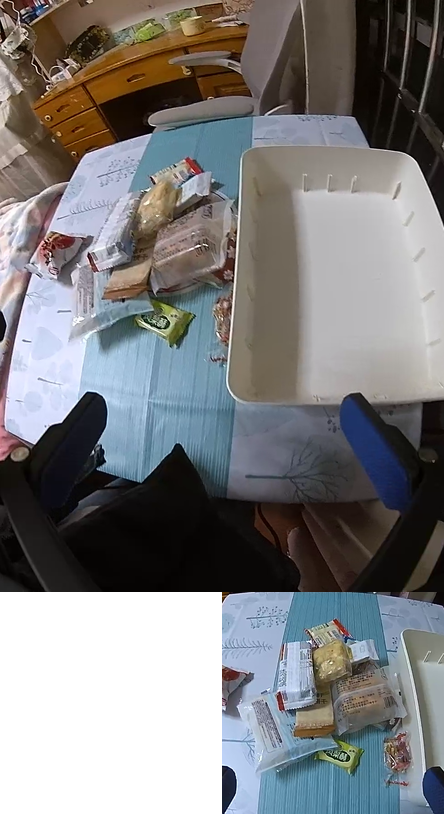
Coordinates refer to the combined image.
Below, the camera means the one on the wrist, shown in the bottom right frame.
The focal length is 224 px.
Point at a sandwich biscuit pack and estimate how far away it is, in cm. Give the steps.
Location: (314, 718)
Endpoints: (295, 714), (333, 710)
Size in pixels = sqrt((333 - 295)^2 + (714 - 710)^2) = 38 px
Actual size ≈ 6.0 cm
Depth = focal length * actual size / size in pixels = 224 * 6.0 / 38 = 35.4 cm
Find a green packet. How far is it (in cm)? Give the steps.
Location: (339, 756)
Endpoints: (334, 765), (345, 742)
Size in pixels = sqrt((345 - 334)^2 + (765 - 742)^2) = 25 px
Actual size ≈ 4.1 cm
Depth = focal length * actual size / size in pixels = 224 * 4.1 / 25 = 36.7 cm
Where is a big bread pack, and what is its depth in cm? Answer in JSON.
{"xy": [364, 700], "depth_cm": 33.9}
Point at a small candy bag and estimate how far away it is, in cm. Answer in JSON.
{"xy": [397, 751], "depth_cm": 34.2}
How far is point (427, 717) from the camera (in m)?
0.41
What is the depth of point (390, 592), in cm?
71.8
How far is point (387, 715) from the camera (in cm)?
33.9
